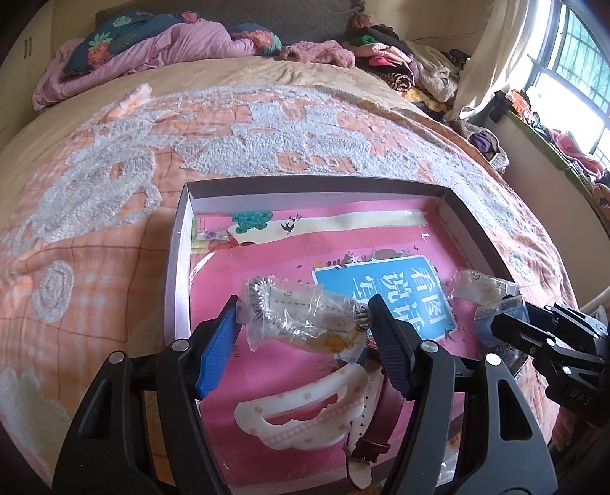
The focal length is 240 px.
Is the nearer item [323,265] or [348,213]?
[323,265]

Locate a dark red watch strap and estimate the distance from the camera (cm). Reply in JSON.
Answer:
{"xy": [381, 427], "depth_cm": 10.7}

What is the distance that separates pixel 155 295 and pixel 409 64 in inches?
68.85

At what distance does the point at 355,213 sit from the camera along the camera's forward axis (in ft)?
0.77

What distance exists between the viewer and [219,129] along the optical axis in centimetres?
31.5

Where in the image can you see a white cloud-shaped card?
(305, 419)

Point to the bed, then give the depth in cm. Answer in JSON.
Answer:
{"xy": [114, 182], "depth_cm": 20.7}

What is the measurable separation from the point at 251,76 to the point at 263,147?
1.690ft

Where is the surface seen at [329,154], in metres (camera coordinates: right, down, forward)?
(0.036, -0.125, 0.315)

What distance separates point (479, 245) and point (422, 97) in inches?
59.82

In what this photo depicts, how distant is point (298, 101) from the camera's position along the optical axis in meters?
0.46

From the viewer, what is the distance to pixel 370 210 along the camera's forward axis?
0.24 m

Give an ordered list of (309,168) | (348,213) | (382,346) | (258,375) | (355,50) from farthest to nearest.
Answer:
1. (355,50)
2. (309,168)
3. (348,213)
4. (258,375)
5. (382,346)

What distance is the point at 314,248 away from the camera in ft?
0.65

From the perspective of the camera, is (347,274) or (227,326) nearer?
(227,326)

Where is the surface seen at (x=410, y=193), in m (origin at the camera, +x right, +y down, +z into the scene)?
(0.123, -0.057, 0.249)

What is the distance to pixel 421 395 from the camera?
52mm

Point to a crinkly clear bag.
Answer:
(302,316)

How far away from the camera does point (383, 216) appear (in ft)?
0.79

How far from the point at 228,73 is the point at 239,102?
1.246ft

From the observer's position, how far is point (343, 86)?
0.68 m

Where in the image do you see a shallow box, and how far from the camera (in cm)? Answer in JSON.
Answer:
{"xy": [305, 187], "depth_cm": 21.2}
